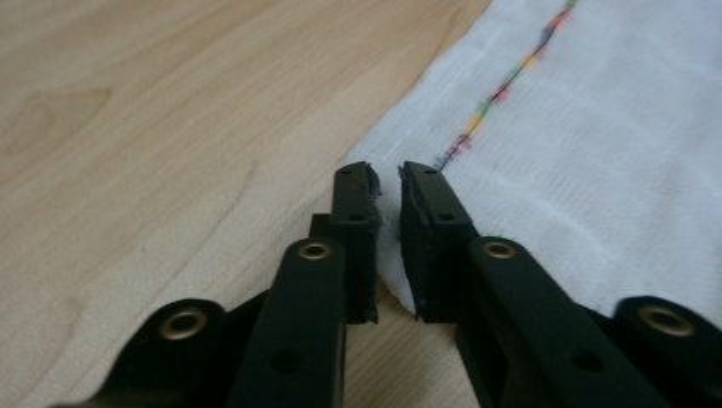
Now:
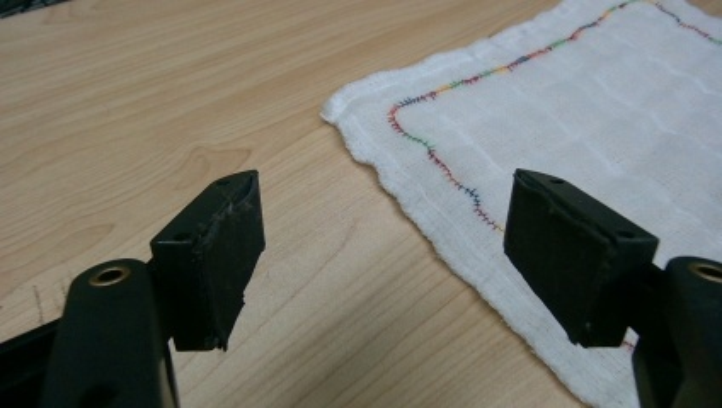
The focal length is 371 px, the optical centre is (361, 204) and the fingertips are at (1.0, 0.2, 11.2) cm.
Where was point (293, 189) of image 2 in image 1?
[171, 134]
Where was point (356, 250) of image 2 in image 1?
[258, 199]
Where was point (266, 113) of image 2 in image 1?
[128, 39]
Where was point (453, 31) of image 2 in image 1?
out of view
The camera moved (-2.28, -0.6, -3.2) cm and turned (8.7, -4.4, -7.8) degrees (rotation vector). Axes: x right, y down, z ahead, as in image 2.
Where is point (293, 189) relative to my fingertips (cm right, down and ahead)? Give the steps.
Match in image 1: (171, 134)
Lens distortion: small
Corrected for the turn = (171, 134) rotated by (-8.7, 4.4, 7.8) degrees = (216, 171)
Shift in x = 216 - 293 = -77 px
Pixels from centre = 216 - 361 = -145 px
Depth = (focal length · move right - pixels from centre · move ahead) / shift = (371 · (-2.28) - (-145) · (-3.2)) / (-77) = (-845.88 - 464) / (-77) = -1309.88 / (-77) = 17.0 cm
Right of the camera = (x - centre x) · depth / focal length = (293 - 361) · 17.0 / 371 = -3.1 cm
Down from the camera = (y - centre y) · depth / focal length = (189 - 204) · 17.0 / 371 = -0.7 cm
Offset = (right, down, depth) - fingertips = (-3.1, -0.7, 17.0) - (1.0, 0.2, 11.2) = (-4.1, -0.9, 5.8) cm
Would closing now pinch that exact spot? no
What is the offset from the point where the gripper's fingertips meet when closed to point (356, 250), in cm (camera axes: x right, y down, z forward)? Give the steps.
Match in image 1: (258, 199)
Lens distortion: small
Corrected for the turn = (258, 199) rotated by (-8.7, 4.4, 7.8) degrees = (285, 243)
Shift in x = 285 - 356 = -71 px
Pixels from centre = 285 - 361 = -76 px
Depth = (focal length · move right - pixels from centre · move ahead) / shift = (371 · (-2.28) - (-76) · (-3.2)) / (-71) = (-845.88 - 243.2) / (-71) = -1089.08 / (-71) = 15.3 cm
Right of the camera = (x - centre x) · depth / focal length = (356 - 361) · 15.3 / 371 = -0.2 cm
Down from the camera = (y - centre y) · depth / focal length = (250 - 204) · 15.3 / 371 = 1.9 cm
Offset = (right, down, depth) - fingertips = (-0.2, 1.9, 15.3) - (1.0, 0.2, 11.2) = (-1.2, 1.7, 4.1) cm
Would closing now pinch that exact spot? no
